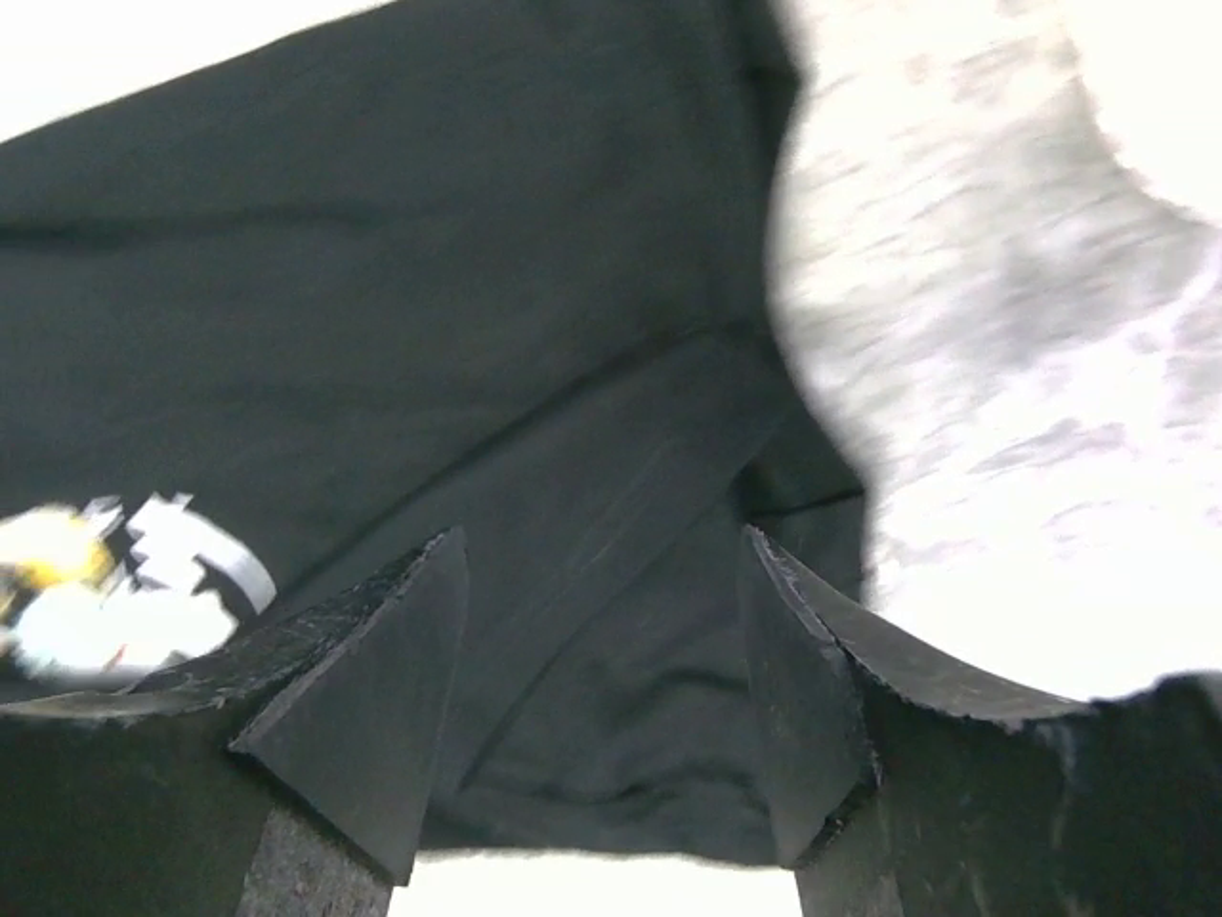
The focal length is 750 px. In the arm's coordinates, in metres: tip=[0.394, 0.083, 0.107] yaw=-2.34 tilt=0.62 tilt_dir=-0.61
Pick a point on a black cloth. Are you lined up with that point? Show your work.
Black cloth: at (409, 272)
Spot straight below the gripper: (646, 439)
Error right in the picture ~ -0.071 m
Error up in the picture ~ 0.051 m
Picture right, in the arm's axes = (cos(yaw), sin(yaw)) = (cos(-2.34), sin(-2.34)) = (-0.696, -0.718)
Picture up, in the arm's axes = (-sin(yaw), cos(yaw)) = (0.718, -0.696)
Move = error right * picture right + error up * picture up = -0.071 * (-0.696, -0.718) + 0.051 * (0.718, -0.696) = (0.086, 0.015) m
New position = tip + move = (0.394, 0.083) + (0.086, 0.015) = (0.480, 0.098) m
Distance to move = sqrt(0.086**2 + 0.015**2) = 0.087 m
Lined up (within 0.02 m)? 0.087 >= 0.02, so no
